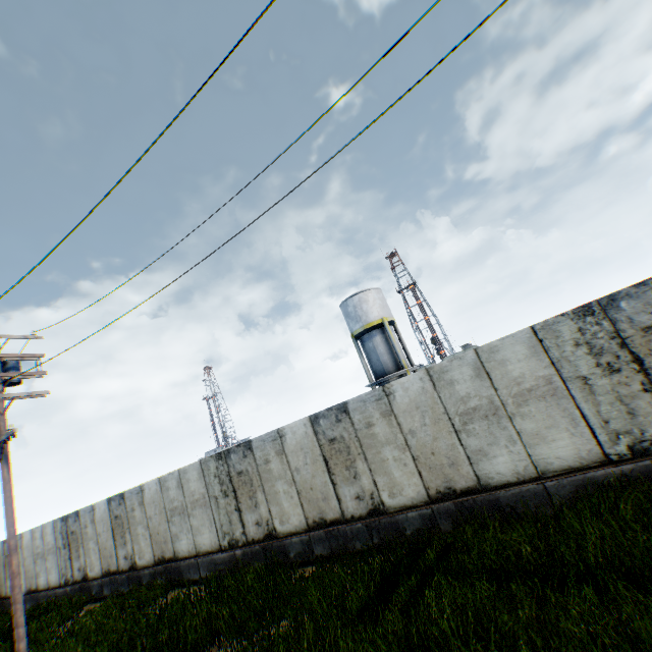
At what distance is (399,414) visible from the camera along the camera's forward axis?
825cm

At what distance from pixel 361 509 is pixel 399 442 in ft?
7.01

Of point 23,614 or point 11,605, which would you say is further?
point 11,605

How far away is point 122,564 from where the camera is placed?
43.1ft

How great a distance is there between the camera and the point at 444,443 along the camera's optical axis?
7.70 metres

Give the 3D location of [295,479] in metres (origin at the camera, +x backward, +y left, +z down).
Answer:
(-9.56, 0.88, 4.50)

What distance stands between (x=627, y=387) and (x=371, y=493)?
5987 mm

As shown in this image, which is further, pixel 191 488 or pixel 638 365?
pixel 191 488

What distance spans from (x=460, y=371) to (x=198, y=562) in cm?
1087

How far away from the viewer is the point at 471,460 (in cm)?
740

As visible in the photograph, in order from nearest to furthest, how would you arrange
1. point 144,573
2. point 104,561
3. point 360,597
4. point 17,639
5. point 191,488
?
point 360,597 < point 17,639 < point 191,488 < point 144,573 < point 104,561

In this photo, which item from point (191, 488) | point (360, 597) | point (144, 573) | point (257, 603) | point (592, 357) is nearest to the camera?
point (360, 597)

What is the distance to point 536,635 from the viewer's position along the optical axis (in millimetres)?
3803

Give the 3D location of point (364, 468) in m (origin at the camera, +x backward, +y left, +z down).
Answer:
(-8.59, -1.01, 3.75)

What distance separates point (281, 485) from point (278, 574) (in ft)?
7.01

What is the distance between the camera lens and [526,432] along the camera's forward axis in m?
6.94

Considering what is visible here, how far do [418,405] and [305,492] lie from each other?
4244mm

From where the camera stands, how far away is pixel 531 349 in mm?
7008

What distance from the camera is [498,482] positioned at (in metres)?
7.11

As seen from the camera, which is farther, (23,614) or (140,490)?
(140,490)

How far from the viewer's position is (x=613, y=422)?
20.6 feet

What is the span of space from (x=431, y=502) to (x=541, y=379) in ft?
12.4

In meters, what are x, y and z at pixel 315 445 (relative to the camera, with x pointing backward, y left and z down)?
(-9.34, 0.31, 3.43)
